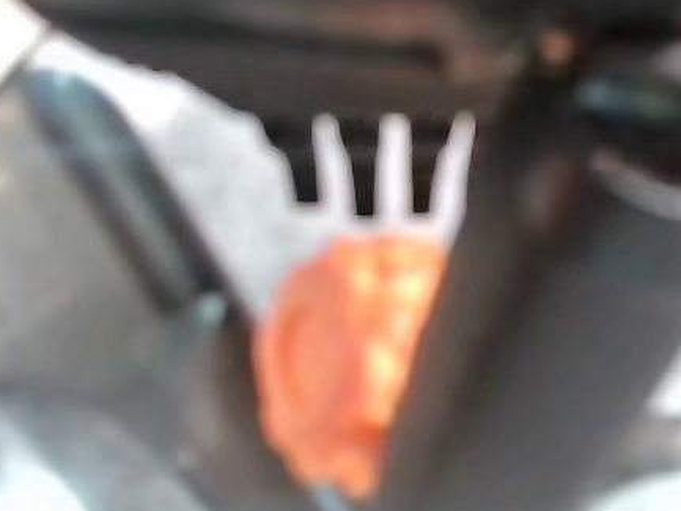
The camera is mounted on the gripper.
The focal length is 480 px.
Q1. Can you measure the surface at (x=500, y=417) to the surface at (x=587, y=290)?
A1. 0.9 inches

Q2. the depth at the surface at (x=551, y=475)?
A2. 2.6 inches

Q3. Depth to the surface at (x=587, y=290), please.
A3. 1.8 inches

